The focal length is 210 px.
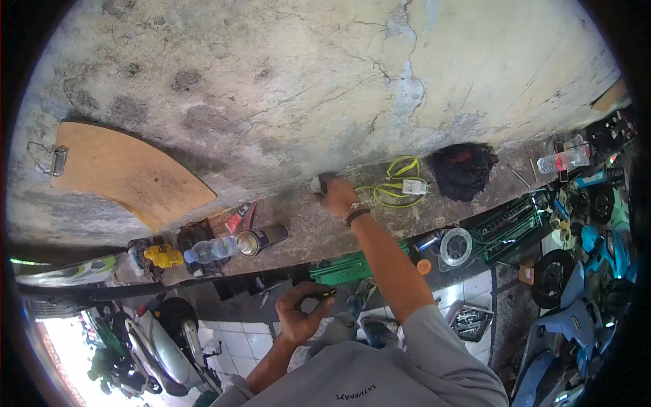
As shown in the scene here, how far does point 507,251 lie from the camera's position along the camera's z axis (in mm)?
967

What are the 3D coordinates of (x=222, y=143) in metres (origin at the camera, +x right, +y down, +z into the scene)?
(-0.170, -0.095, 0.301)

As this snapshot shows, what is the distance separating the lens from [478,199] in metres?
0.528

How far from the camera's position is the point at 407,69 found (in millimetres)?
218

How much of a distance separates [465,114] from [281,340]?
1.855ft

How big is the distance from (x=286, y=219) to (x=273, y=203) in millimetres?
66

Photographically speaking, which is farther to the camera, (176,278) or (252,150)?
(176,278)

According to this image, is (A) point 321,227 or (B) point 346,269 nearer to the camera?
(A) point 321,227

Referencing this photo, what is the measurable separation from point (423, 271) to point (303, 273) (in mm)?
729

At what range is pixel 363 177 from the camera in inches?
23.72

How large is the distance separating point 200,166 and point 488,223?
4.679 feet

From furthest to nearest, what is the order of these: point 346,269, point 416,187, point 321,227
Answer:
point 346,269 > point 321,227 > point 416,187

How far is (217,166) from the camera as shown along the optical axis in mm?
377

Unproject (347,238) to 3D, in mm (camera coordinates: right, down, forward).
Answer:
(59, 111, 609)

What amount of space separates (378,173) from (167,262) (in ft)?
2.892

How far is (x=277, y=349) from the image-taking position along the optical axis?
1.064 feet

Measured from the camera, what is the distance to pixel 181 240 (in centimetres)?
69.9

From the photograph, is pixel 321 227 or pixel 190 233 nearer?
pixel 321 227

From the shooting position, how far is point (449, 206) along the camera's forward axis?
1.804 ft

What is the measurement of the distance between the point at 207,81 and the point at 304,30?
0.371 ft

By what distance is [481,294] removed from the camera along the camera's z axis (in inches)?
44.51

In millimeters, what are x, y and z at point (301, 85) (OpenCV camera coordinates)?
(-31, -142, 226)

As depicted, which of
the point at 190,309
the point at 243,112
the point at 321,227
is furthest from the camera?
the point at 190,309
